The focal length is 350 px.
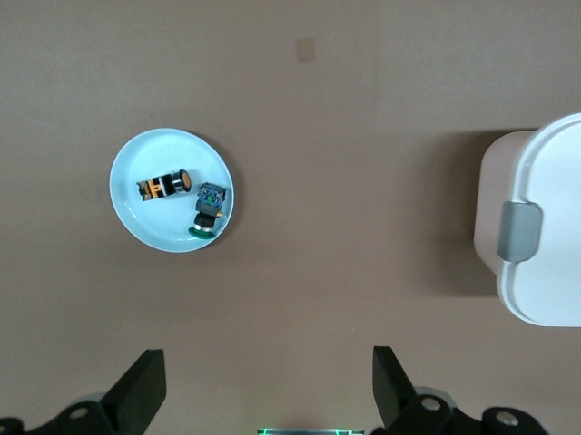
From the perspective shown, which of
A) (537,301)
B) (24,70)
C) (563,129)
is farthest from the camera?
(24,70)

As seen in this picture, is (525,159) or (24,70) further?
(24,70)

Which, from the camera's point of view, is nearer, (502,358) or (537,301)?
(537,301)

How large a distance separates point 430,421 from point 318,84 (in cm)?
45.4

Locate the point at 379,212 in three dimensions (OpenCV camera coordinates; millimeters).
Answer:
(129, -13, 526)

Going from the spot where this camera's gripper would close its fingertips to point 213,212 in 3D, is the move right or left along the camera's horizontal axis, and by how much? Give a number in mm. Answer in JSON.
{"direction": "left", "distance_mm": 104}

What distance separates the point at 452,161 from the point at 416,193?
0.218ft

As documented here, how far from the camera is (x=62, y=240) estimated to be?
0.562 meters

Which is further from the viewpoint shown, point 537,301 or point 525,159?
point 537,301

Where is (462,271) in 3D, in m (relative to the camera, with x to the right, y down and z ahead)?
(0.263, 0.078, 0.545)

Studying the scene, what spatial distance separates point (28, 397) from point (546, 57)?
1008 mm

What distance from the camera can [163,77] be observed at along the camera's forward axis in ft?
1.597

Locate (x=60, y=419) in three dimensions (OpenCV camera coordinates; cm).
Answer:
(-6.7, 5.7, 10.0)

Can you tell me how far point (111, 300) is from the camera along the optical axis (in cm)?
58.8

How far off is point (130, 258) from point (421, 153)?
47.7 centimetres

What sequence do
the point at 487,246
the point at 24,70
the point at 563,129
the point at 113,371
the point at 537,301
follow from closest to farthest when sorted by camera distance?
the point at 563,129 < the point at 537,301 < the point at 487,246 < the point at 24,70 < the point at 113,371

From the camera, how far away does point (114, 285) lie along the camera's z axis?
0.580 m

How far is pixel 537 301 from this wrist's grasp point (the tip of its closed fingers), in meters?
0.363

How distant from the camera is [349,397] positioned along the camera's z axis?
620mm

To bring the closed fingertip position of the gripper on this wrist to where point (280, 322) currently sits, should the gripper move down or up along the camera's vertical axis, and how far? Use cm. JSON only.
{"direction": "down", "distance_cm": 10.5}

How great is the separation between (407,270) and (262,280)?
0.228 m

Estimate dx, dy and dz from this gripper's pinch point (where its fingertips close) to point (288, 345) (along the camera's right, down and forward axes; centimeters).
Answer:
(0.2, 14.9, 43.2)

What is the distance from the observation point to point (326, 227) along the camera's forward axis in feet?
1.758

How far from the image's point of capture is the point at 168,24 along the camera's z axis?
18.38 inches

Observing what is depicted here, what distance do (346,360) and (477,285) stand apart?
24.6 cm

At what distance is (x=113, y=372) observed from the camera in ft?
2.062

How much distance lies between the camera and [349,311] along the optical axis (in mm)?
573
